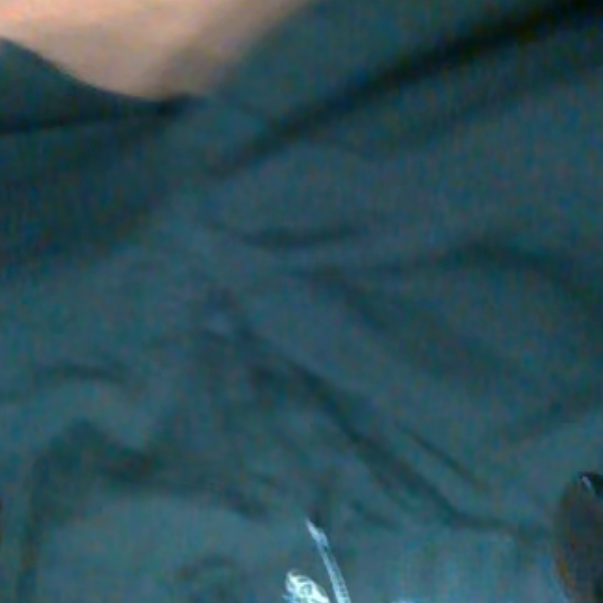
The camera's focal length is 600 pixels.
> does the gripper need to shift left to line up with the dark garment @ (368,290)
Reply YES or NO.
NO.
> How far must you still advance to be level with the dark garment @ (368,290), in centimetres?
Approx. 21.4 centimetres.
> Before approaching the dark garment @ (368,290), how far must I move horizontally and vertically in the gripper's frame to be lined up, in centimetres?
Right by 4.8 centimetres, down by 6.5 centimetres.
